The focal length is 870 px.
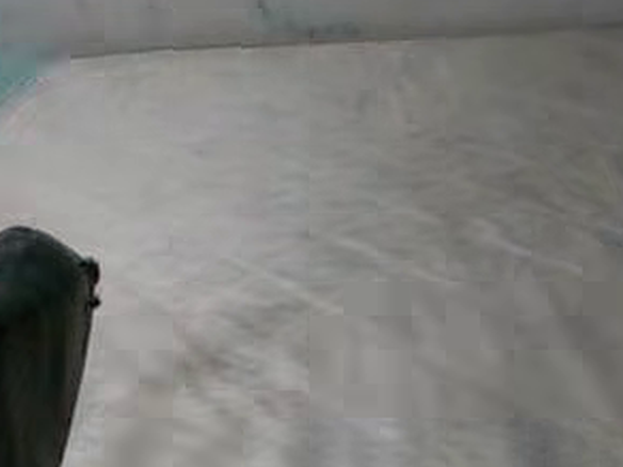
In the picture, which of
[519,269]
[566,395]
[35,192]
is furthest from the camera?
[35,192]

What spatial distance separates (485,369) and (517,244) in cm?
20.7

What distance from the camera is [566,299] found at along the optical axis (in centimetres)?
77.4

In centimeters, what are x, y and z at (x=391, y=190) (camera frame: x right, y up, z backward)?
(9.0, 4.8, -98.5)

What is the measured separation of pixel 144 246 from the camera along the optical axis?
90.6cm

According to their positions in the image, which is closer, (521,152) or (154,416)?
(154,416)

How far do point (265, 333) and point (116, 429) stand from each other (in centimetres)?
15.8

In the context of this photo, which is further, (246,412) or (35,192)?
(35,192)

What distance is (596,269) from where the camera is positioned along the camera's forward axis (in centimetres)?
81.8

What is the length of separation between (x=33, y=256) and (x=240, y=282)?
0.74 metres

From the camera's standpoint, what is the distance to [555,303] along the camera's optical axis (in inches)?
30.39

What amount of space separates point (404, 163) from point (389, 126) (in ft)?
0.40

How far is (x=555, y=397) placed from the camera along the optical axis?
0.66m

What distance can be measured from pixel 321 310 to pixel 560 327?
0.681 feet

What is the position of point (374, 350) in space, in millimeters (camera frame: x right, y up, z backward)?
(52, -98, -726)

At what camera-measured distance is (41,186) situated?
3.451 ft

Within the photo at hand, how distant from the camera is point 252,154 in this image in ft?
3.59

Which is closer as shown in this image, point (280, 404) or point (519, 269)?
point (280, 404)

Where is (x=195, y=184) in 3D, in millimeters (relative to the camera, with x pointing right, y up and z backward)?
(-138, 58, -1028)

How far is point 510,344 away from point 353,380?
0.14 metres

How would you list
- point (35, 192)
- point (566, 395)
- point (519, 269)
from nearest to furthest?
point (566, 395) → point (519, 269) → point (35, 192)

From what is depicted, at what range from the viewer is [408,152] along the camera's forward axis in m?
1.07

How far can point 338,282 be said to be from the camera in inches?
32.29
